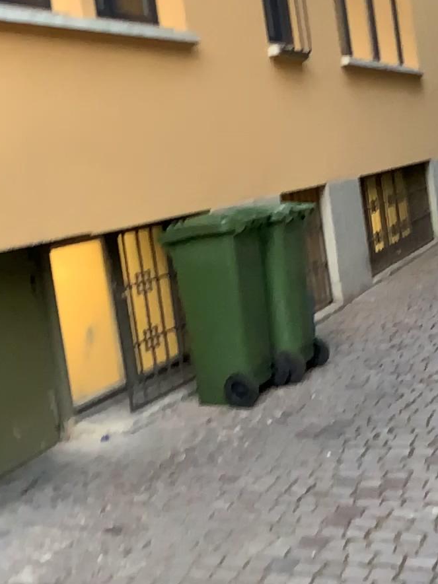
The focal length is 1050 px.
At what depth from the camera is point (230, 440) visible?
491cm

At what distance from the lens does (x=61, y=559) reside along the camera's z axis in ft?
12.3

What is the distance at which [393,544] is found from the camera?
3.53 meters

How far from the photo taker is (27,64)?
15.9 feet

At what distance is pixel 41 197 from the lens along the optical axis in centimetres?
490
